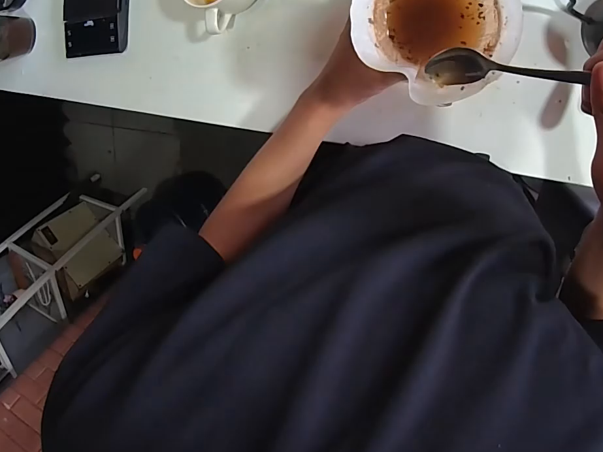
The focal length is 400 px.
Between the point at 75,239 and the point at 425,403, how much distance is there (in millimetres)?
1681

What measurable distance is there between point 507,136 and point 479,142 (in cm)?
3.5

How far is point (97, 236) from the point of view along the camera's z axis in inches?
63.07

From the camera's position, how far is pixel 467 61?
22.2 centimetres

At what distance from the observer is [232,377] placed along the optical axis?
191 millimetres

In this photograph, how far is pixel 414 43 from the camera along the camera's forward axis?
10.53 inches

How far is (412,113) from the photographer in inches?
17.16

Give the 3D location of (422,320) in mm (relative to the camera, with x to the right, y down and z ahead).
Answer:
(65, 54, 212)

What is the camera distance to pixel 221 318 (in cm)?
22.1

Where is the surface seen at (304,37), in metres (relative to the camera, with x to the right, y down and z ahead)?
(-0.004, -0.217, 0.435)

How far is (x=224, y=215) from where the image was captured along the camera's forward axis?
15.44 inches

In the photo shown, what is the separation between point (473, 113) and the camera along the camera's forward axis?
1.365 ft

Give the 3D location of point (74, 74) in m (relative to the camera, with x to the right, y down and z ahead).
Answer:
(-0.391, -0.221, 0.555)

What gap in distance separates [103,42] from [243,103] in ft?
0.805

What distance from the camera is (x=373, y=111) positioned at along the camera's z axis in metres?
0.444
